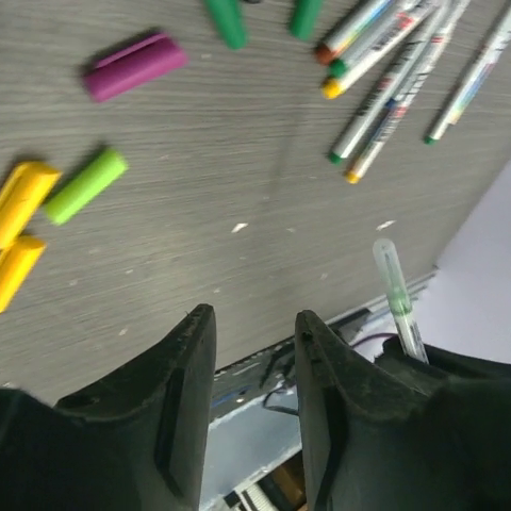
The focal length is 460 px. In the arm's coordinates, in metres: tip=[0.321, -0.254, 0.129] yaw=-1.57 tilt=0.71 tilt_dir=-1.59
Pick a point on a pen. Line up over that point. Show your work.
Pen: pixel (444, 117)
Spot straight below the gripper: (98, 156)
Offset right in the picture ≈ 0.295 m
Offset up in the picture ≈ -0.104 m (as if seen from straight overhead; perspective puts the point's pixel above the landing spot)
Picture right, in the arm's axes = (cos(yaw), sin(yaw)) = (cos(-1.57), sin(-1.57)) = (0.001, -1.000)
Picture up, in the arm's axes = (-sin(yaw), cos(yaw)) = (1.000, 0.001)
Move = offset right · picture right + offset up · picture up = 0.295 · (0.001, -1.000) + (-0.104) · (1.000, 0.001) = (-0.104, -0.295) m
Goal = tip + move = (0.321, -0.254) + (-0.104, -0.295) = (0.217, -0.549) m
Distance to move = √((-0.104)² + (-0.295)²) = 0.313 m
Lined up before moving (within 0.02 m)? 0.313 ≥ 0.02, so no
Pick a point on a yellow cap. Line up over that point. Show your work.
Yellow cap: pixel (17, 258)
Spot straight below the gripper: (98, 156)
Offset right in the picture ≈ -0.049 m
Offset up in the picture ≈ -0.031 m
Picture right, in the arm's axes = (cos(yaw), sin(yaw)) = (cos(-1.57), sin(-1.57)) = (0.001, -1.000)
Picture up, in the arm's axes = (-sin(yaw), cos(yaw)) = (1.000, 0.001)
Move = offset right · picture right + offset up · picture up = -0.049 · (0.001, -1.000) + (-0.031) · (1.000, 0.001) = (-0.031, 0.049) m
Goal = tip + move = (0.321, -0.254) + (-0.031, 0.049) = (0.290, -0.205) m
Distance to move = √((-0.031)² + 0.049²) = 0.058 m
Lined up before moving (within 0.02 m)? 0.058 ≥ 0.02, so no
